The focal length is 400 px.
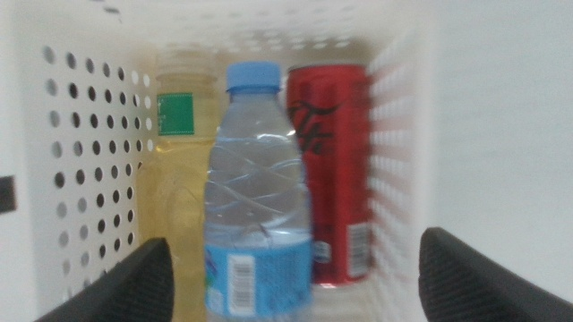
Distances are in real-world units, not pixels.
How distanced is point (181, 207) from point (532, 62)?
27.6 cm

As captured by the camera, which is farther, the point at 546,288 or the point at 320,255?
the point at 546,288

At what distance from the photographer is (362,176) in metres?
0.260

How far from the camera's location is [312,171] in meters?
0.254

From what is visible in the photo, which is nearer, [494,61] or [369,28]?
[369,28]

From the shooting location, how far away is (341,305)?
1.037ft

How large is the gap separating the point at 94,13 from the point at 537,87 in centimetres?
30.4

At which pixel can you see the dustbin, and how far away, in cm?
[89, 161], 23.5 cm

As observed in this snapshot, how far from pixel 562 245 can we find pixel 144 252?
1.028ft

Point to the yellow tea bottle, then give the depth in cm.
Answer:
[183, 179], 27.5 cm

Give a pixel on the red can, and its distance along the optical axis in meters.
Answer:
(330,170), 0.253 meters

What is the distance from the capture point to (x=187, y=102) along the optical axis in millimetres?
272

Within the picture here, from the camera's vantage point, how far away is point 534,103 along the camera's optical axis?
0.303 metres

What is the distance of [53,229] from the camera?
0.209m

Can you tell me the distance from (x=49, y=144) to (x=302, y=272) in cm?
14.7

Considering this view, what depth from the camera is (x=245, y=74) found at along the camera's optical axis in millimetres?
219

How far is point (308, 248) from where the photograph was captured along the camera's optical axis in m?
0.222

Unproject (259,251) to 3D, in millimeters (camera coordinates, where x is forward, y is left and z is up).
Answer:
(211, 14, -47)

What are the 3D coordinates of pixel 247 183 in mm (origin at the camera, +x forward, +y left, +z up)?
(215, 21, -12)

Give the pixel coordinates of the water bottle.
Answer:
(258,197)
